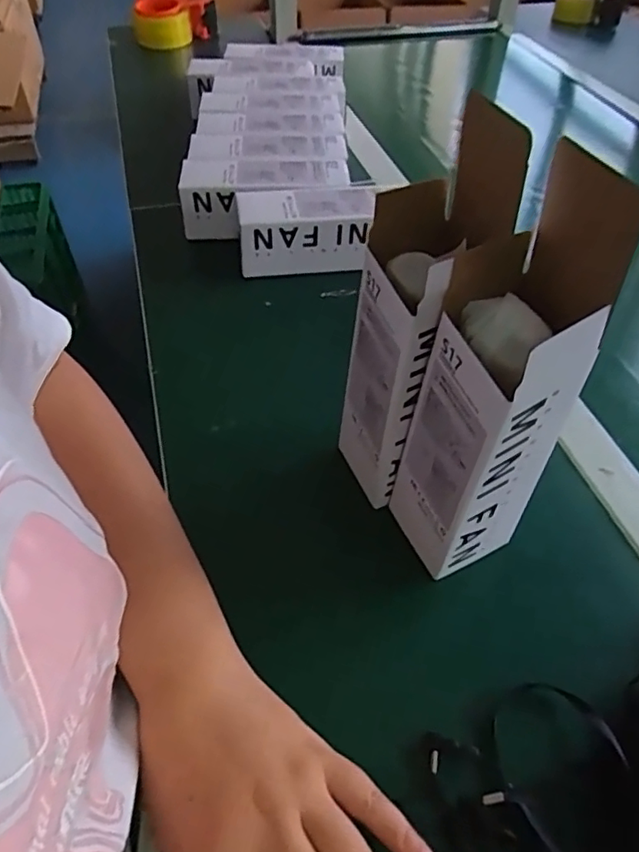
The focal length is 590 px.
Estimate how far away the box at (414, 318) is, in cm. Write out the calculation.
Endpoints: (496, 105), (337, 445)
Real size ≈ 21.7 cm
Apparent size = √((496 - 337)² + (445 - 105)²) = 375 px
Distance from the camera = focal length · real size / apparent size = 590 · 21.7 / 375 = 34.1 cm
